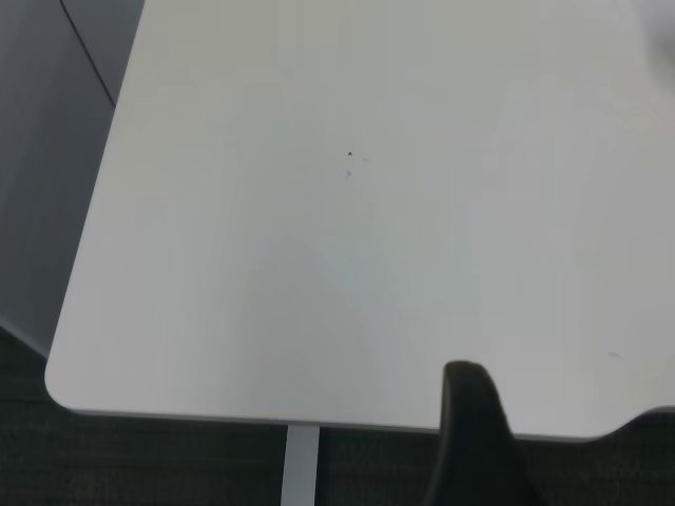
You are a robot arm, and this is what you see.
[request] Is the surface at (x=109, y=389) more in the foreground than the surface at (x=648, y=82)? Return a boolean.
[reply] true
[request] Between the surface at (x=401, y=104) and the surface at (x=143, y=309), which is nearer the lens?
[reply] the surface at (x=143, y=309)
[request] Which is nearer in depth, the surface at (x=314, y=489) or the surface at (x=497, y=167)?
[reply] the surface at (x=497, y=167)
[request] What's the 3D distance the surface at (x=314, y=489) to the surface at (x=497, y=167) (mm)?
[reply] 908mm
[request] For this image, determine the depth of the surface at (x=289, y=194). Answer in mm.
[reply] 553mm
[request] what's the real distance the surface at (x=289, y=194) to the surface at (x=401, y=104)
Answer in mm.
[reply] 137mm
